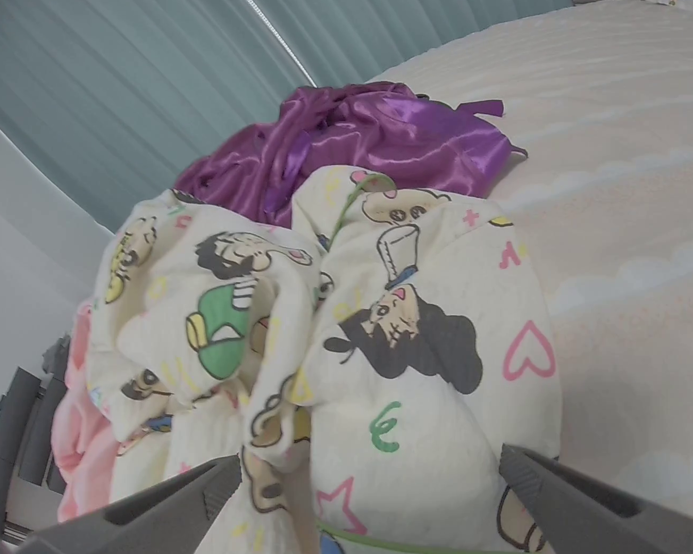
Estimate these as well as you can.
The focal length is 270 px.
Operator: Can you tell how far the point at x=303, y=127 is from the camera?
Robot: 8.0 in
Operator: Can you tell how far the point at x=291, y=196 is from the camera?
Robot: 7.6 in
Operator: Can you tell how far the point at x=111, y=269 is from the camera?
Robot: 4.8 in
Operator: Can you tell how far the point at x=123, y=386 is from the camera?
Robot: 4.5 in
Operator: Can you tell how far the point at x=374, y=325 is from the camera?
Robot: 4.2 in
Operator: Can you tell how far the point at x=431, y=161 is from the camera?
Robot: 6.4 in
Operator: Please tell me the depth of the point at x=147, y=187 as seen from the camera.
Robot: 58.4 in
